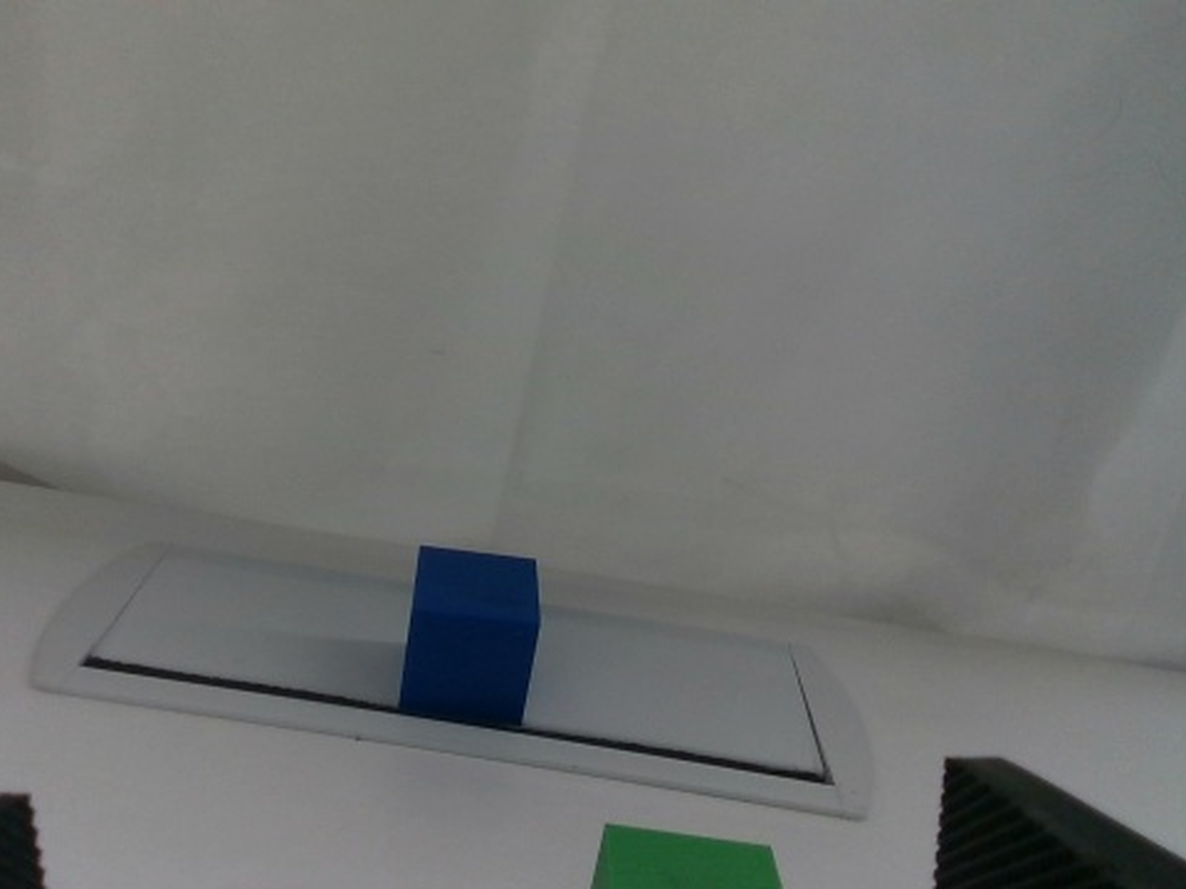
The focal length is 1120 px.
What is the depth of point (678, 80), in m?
0.460
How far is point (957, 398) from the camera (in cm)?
52.2
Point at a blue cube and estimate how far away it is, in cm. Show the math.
Pixel: (468, 628)
Endpoints: (461, 722), (483, 553)
Span in pixels = sqrt((483 - 461)^2 + (722 - 553)^2) = 170 px
Physical span: about 6.5 cm
Depth = focal length * physical span / span in pixels = 1120 * 6.5 / 170 = 42.8 cm
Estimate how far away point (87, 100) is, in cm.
48.1
